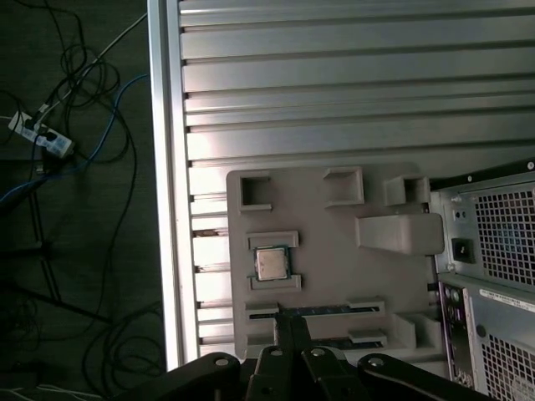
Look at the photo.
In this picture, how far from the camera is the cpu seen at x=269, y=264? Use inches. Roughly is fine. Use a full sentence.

In camera coordinates, the cpu seen at x=269, y=264 has a depth of 14 inches.

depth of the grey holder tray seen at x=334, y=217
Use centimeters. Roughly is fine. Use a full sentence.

The depth of the grey holder tray seen at x=334, y=217 is 37 centimeters.

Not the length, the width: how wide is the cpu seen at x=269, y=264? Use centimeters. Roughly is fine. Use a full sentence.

A grasp on the cpu seen at x=269, y=264 requires a jaw opening of about 4 centimeters.

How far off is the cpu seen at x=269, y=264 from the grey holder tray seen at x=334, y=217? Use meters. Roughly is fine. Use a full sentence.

Measured point to point, the grey holder tray seen at x=334, y=217 and the cpu seen at x=269, y=264 are 0.09 meters apart.

